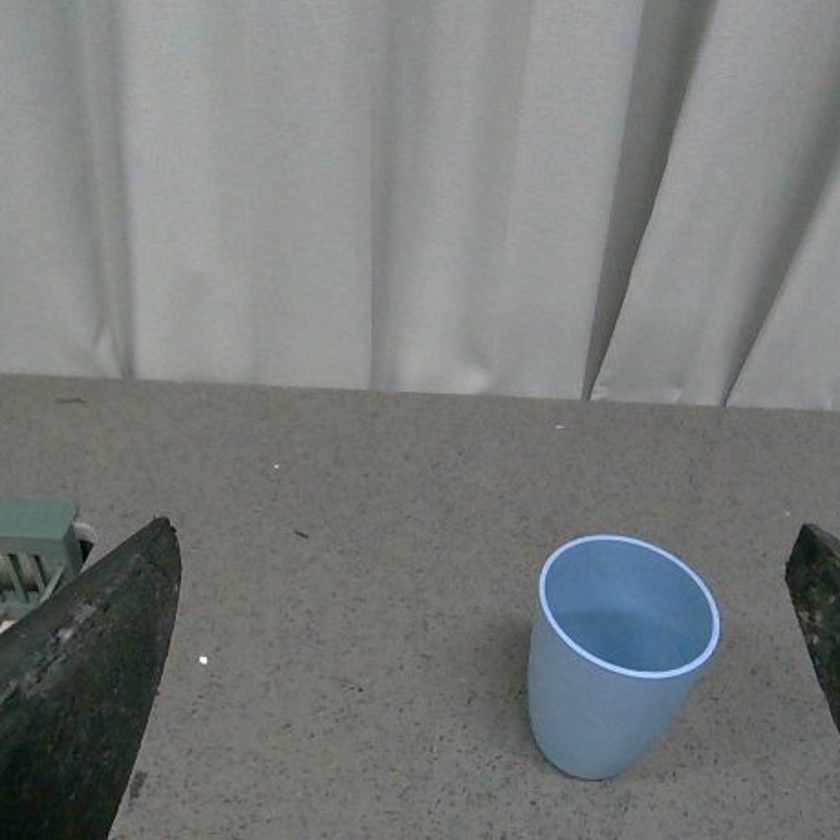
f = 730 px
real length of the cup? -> 11.3 centimeters
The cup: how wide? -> 7.3 centimeters
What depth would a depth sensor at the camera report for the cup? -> 37.0 centimeters
